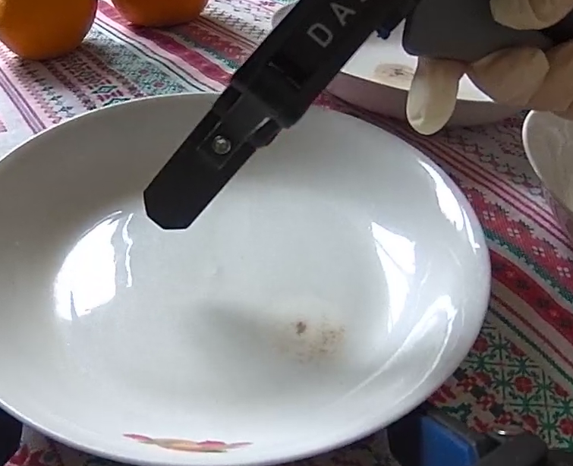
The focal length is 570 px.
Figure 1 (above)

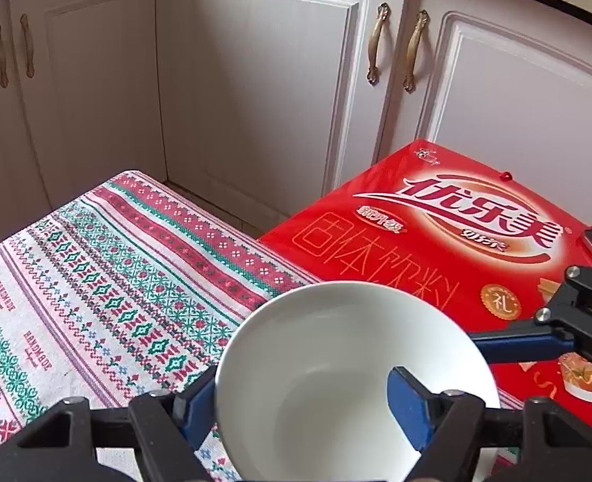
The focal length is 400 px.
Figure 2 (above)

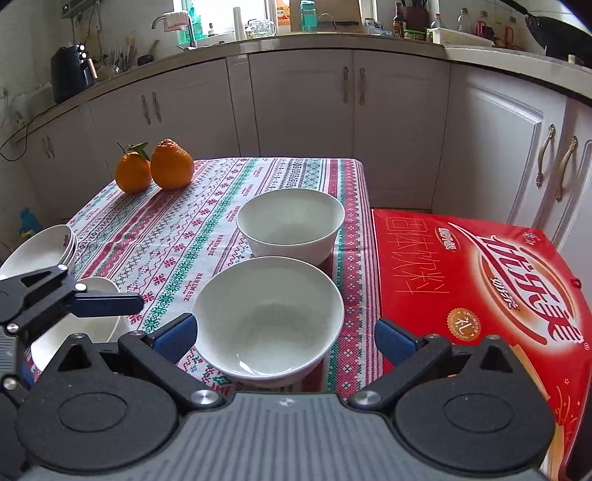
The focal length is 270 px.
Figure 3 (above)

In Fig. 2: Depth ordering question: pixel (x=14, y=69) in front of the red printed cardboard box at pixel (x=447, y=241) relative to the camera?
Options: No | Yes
No
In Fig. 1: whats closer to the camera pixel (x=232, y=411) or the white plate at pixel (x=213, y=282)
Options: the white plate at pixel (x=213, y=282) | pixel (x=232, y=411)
pixel (x=232, y=411)
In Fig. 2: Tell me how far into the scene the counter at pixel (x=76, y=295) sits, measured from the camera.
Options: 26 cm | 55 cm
26 cm
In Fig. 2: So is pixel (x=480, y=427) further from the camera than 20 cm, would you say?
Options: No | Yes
No
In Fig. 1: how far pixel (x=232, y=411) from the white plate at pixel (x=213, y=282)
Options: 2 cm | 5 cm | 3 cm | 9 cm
5 cm
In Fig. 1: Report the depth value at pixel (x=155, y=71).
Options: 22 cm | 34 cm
34 cm
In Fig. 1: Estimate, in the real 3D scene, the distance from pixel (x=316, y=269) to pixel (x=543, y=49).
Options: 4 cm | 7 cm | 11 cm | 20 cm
11 cm
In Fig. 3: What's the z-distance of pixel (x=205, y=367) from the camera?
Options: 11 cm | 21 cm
21 cm
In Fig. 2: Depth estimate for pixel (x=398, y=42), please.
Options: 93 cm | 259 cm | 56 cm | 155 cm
56 cm
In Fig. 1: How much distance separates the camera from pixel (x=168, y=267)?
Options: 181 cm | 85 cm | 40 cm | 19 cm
19 cm
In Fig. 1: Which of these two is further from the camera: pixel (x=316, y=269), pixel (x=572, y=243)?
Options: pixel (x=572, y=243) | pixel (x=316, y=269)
pixel (x=572, y=243)
